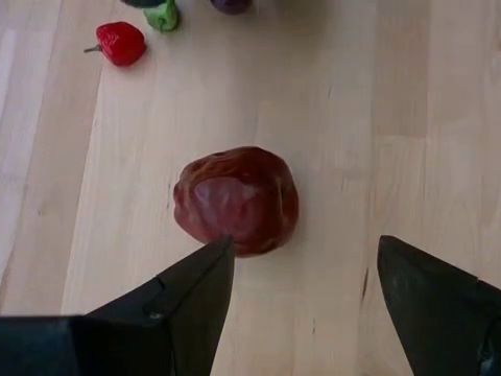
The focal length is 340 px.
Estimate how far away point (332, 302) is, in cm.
26.3
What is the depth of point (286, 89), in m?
0.288
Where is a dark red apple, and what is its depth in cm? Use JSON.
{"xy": [236, 198], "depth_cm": 20.3}
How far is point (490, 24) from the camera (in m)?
0.293
